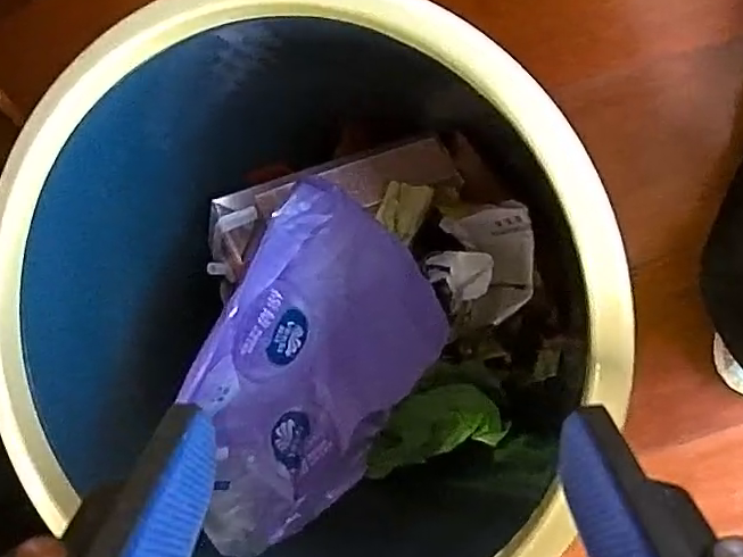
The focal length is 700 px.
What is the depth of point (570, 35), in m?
0.428
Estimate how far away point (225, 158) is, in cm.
34.3
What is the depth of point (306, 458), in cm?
27.3
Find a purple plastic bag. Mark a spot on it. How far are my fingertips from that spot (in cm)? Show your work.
Where the fingertips would meet: pixel (393, 426), depth ≈ 12.9 cm
Purple plastic bag: pixel (330, 327), depth ≈ 27.5 cm
Ahead = object depth − fingertip depth = 27.5 − 12.9 = 14.6 cm
Right of the fingertips ≈ -2.4 cm
Down from the fingertips ≈ 0.1 cm
Distance = √(ahead² + right² + down²) = √(14.6² + (-2.4)² + 0.1²) = 14.8 cm
